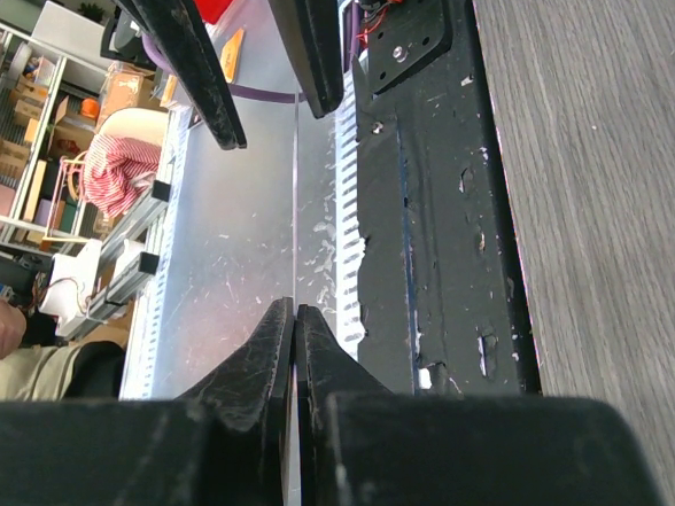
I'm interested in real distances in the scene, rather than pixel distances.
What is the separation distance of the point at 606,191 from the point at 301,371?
186 millimetres

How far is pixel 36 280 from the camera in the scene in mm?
866

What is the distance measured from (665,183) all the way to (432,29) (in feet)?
0.62

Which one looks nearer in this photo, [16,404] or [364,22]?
[16,404]

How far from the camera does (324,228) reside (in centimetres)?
38.1

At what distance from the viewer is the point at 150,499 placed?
0.03 metres

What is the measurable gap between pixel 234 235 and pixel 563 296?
349 millimetres

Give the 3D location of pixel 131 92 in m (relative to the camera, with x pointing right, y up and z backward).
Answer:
(-1.320, 1.028, -3.082)

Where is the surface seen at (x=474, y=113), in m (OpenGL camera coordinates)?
(0.079, 0.081, -0.295)

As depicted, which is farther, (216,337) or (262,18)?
(262,18)

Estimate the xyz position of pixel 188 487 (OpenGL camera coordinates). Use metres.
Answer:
(-0.010, -0.015, -0.031)

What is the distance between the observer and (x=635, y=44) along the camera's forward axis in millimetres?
231

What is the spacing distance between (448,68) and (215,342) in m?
0.32

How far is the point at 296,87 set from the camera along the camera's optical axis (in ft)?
1.60

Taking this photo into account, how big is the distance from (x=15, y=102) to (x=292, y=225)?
4358 millimetres

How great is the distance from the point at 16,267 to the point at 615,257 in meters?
0.93

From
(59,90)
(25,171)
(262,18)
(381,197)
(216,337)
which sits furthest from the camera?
(59,90)

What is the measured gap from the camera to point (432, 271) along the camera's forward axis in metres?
0.29

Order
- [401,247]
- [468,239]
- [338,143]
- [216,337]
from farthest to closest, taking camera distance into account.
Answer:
[216,337] → [338,143] → [401,247] → [468,239]

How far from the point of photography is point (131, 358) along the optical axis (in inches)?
25.98

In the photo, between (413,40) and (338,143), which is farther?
(338,143)

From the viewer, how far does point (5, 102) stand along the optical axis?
3720mm

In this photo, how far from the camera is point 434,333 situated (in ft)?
0.90
